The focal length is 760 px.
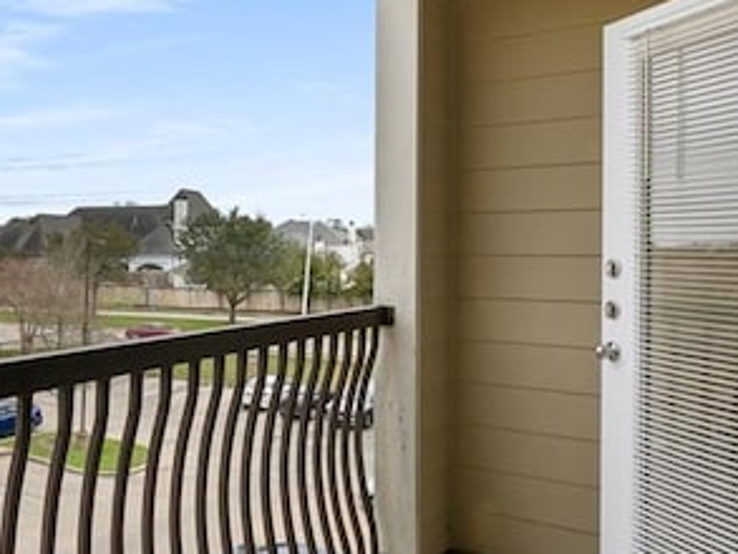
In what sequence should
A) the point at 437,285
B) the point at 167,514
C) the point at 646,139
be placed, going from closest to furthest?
the point at 167,514, the point at 646,139, the point at 437,285

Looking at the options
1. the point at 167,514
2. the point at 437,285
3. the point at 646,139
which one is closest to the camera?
the point at 167,514

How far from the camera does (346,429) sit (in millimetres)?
2842

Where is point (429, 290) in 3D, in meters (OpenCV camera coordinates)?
(0.21, 0.05, 2.99)

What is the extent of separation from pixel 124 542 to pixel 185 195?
5.66 ft

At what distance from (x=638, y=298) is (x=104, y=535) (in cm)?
182

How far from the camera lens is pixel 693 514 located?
2.44 m

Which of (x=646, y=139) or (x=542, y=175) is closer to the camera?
(x=646, y=139)

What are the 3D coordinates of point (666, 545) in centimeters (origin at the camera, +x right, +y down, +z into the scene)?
(87, 81, 252)

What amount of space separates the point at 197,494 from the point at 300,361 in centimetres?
54

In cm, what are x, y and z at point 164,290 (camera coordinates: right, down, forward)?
(-63, 4, 225)

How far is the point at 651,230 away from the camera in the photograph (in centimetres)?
258

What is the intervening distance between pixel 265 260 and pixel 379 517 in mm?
1078

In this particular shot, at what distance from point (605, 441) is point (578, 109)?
1.20 m

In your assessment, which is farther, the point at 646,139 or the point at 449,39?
the point at 449,39

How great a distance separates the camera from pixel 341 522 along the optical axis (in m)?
2.75

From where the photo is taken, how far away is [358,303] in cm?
297

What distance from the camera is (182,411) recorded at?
2.01 meters

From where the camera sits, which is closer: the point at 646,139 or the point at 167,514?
the point at 167,514

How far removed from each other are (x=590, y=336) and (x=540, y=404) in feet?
1.08

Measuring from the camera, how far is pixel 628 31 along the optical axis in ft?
8.74

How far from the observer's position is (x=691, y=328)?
2.47 metres

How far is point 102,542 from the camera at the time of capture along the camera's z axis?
7.05 feet
